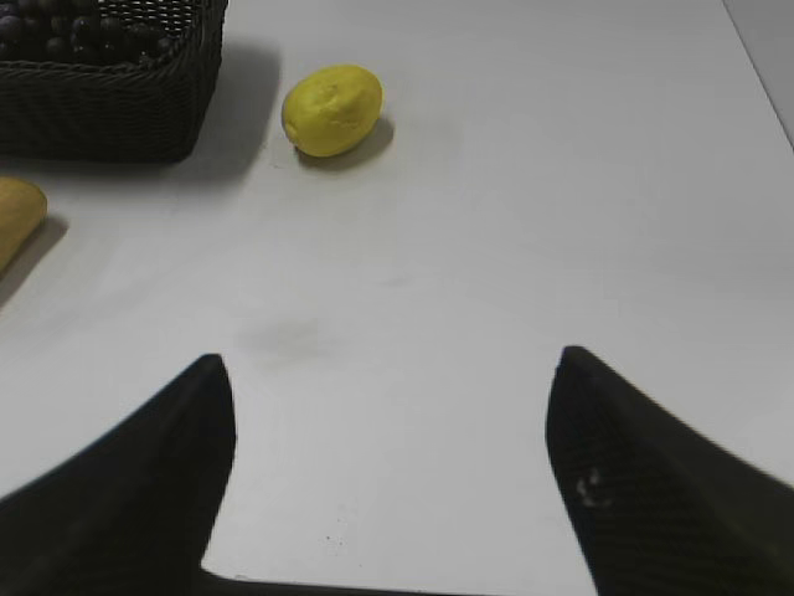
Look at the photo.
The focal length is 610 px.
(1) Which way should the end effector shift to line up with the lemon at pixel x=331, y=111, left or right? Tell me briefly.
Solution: Left!
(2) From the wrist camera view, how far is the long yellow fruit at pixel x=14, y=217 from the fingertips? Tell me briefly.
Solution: Roughly 36.3 centimeters.
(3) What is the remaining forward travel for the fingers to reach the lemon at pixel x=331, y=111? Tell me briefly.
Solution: About 34.6 centimeters along the axis.
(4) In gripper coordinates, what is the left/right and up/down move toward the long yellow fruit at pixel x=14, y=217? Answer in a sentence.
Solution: You'd move 23.4 centimeters left and 5.3 centimeters down.
